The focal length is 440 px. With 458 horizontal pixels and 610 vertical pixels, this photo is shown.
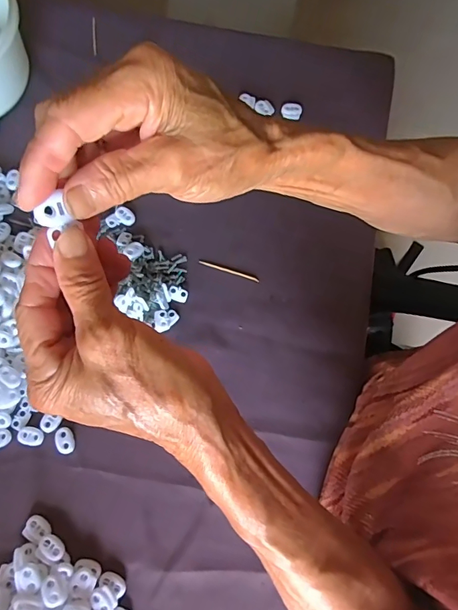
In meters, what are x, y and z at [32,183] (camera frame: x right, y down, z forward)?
(-0.082, -0.050, 0.179)

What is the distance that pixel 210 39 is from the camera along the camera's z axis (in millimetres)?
522

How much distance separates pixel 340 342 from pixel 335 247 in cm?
9.1

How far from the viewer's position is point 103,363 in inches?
7.20

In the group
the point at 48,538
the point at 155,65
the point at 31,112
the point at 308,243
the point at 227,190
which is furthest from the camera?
the point at 31,112

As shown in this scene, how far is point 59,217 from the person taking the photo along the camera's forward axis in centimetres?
19.5

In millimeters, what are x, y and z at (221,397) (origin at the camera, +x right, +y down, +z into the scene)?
(-4, 47, 219)

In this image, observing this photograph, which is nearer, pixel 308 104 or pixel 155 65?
pixel 155 65

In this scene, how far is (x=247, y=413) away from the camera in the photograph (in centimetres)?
39.3

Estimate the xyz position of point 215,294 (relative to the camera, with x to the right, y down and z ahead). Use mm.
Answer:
(-15, -9, 434)

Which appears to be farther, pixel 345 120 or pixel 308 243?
pixel 345 120

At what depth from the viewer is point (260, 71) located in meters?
0.51

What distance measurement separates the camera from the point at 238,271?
0.44 metres

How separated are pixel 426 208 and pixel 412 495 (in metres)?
0.20

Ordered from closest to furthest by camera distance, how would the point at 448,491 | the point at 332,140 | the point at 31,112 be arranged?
1. the point at 332,140
2. the point at 448,491
3. the point at 31,112

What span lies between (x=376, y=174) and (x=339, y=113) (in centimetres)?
26.3

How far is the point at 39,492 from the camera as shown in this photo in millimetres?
353

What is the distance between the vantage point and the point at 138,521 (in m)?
0.35

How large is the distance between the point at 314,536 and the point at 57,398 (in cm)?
15.8

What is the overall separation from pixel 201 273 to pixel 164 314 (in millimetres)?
58

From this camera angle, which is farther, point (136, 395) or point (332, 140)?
point (332, 140)

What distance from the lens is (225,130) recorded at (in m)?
0.19

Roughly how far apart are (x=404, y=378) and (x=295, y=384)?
92 mm
